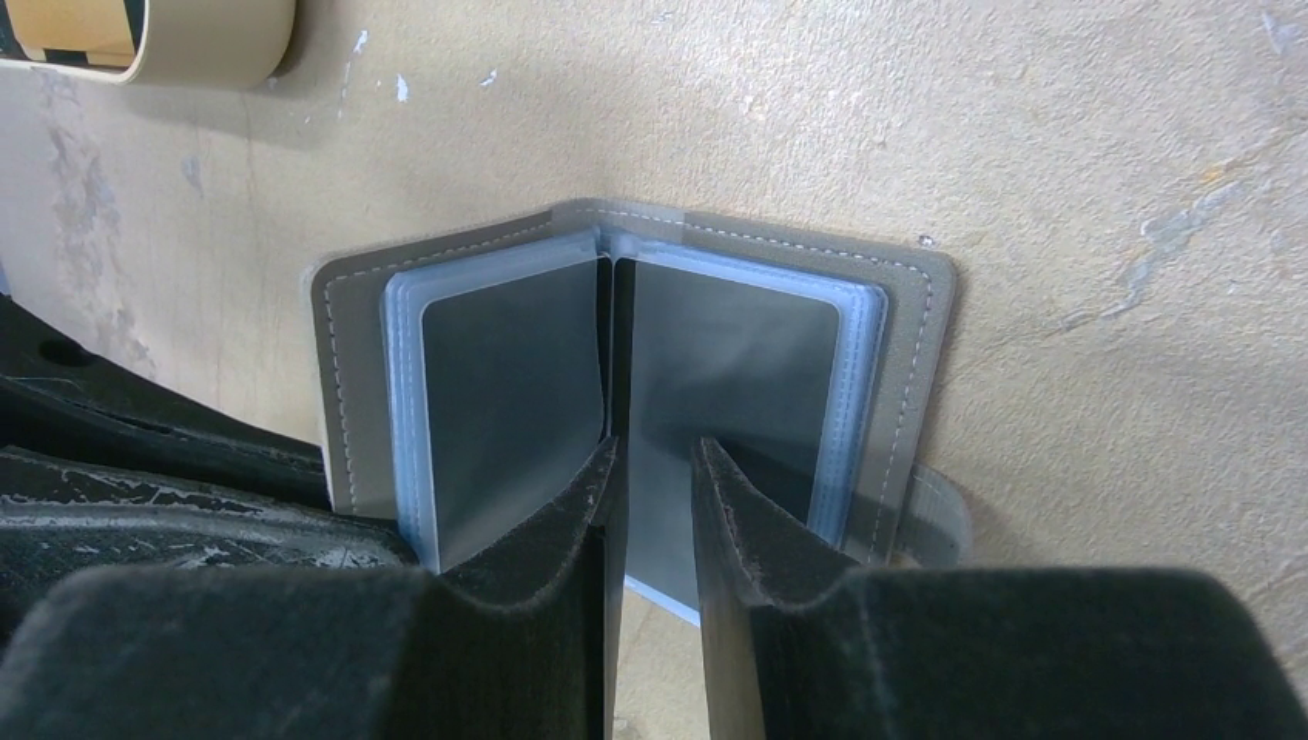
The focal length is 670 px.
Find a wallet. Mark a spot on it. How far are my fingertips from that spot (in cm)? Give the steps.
Where the fingertips would meet: pixel (659, 449), depth ≈ 15.0 cm
Wallet: pixel (647, 324), depth ≈ 15.5 cm
Ahead = object depth - fingertip depth = 15.5 - 15.0 = 0.5 cm
Right of the fingertips ≈ -0.3 cm
Down from the fingertips ≈ -2.8 cm
Distance = √(ahead² + right² + down²) = √(0.5² + (-0.3)² + (-2.8)²) = 2.9 cm
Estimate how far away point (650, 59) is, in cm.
14.4
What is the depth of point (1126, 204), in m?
0.104
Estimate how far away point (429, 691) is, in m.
0.039
